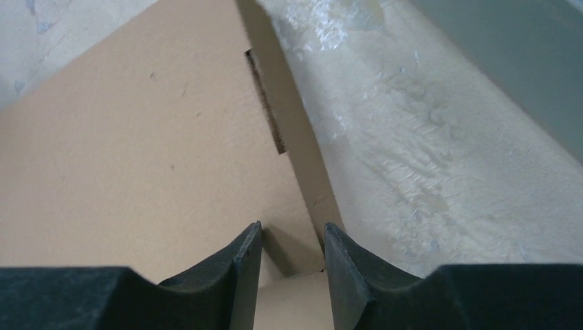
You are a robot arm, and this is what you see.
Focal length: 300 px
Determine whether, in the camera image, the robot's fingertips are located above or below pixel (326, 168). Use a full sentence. In the camera image, the robot's fingertips are below pixel (326, 168).
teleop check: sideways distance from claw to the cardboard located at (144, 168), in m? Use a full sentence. With respect to the gripper tips, the lateral displacement of the cardboard located at (144, 168) is 0.090 meters left.
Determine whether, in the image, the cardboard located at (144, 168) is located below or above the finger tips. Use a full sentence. In the image, the cardboard located at (144, 168) is above the finger tips.
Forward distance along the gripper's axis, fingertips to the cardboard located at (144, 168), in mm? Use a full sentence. Moving straight along its axis, the tool tip reaches the level of the cardboard located at (144, 168) after 41 millimeters.
